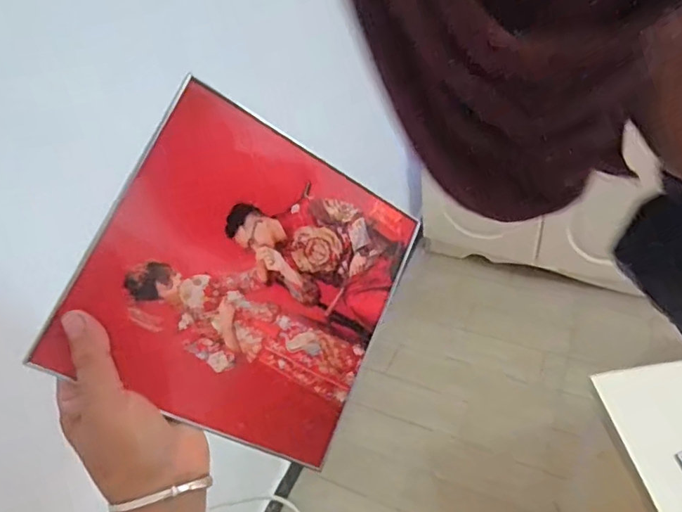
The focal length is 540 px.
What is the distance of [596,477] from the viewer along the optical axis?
1.360 m

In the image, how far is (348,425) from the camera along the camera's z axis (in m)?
1.675

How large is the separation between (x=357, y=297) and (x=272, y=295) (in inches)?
2.60

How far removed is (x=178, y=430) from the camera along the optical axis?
335 millimetres

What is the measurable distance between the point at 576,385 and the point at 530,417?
158 mm

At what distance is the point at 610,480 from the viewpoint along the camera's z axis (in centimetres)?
134.1

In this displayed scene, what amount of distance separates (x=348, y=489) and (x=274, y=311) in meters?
1.383

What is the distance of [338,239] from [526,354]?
1.474 m

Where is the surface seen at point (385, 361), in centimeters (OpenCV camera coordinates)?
(14.5, 34.1, 175.1)

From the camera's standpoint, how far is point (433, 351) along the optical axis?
1800 millimetres

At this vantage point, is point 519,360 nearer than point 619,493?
No

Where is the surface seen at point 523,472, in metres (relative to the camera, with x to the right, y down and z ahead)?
(0.501, 0.595, 1.481)

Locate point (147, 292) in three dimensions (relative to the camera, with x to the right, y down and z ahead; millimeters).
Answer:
(-119, 22, 340)

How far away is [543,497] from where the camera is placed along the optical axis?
142.8 cm

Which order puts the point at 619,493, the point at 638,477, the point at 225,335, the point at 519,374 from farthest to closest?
the point at 519,374 > the point at 619,493 > the point at 638,477 > the point at 225,335

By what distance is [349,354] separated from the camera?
40.2cm

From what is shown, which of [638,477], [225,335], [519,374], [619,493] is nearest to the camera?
[225,335]

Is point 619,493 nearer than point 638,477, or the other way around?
point 638,477

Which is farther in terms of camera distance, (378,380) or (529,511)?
(378,380)

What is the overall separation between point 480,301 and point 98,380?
5.428 ft

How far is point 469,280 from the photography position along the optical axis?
1.885m

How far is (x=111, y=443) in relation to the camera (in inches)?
12.14

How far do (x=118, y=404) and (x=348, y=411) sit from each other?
1.470 meters
